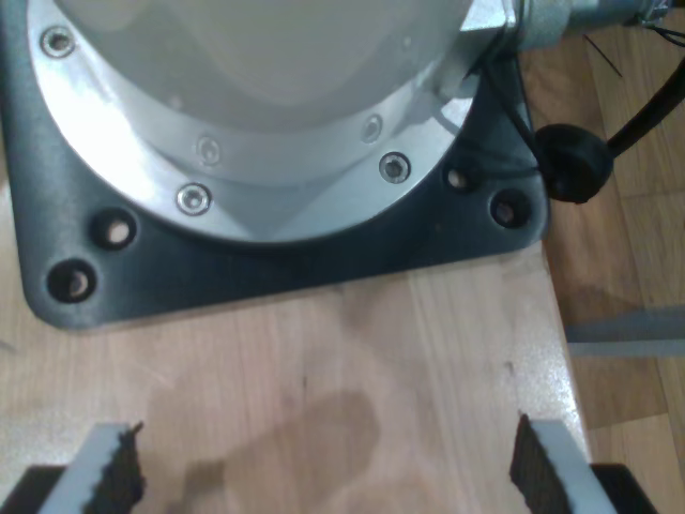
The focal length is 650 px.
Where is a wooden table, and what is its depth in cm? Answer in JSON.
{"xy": [321, 354], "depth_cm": 18.7}
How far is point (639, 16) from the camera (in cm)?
16.1
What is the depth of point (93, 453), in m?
0.113
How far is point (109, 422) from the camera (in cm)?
17.7
